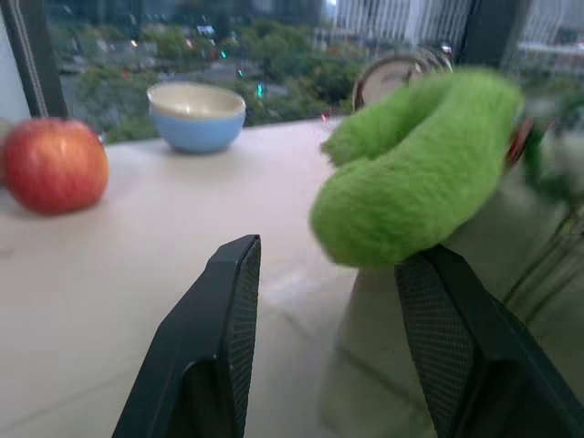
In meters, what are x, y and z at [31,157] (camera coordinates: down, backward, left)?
(-0.053, -0.299, 0.222)

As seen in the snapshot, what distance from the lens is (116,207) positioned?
1.137 feet

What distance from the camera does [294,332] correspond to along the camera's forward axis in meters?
0.236

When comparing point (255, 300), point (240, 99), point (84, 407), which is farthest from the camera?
point (240, 99)

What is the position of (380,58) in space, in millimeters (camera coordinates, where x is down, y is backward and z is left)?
(-268, -593, -147)

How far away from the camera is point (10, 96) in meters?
0.545

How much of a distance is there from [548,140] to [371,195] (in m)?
0.050

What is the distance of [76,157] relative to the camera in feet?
1.023

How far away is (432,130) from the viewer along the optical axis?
7.8 cm

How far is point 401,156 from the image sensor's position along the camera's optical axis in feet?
0.253

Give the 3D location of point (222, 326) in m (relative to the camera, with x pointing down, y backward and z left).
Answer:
(0.019, -0.063, 0.012)

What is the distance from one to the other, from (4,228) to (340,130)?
325 mm

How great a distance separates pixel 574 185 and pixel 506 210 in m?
0.015

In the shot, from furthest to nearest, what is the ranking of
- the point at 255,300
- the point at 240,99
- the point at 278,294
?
the point at 240,99 → the point at 278,294 → the point at 255,300

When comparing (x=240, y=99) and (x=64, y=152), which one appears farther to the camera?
(x=240, y=99)

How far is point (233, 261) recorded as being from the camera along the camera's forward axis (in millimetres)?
79

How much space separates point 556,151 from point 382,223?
0.050 meters

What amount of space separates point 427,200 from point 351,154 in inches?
1.21

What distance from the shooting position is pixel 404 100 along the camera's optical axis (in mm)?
105

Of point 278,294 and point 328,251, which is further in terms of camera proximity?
point 278,294

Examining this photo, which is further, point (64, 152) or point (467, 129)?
point (64, 152)

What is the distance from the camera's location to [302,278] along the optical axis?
0.285 m
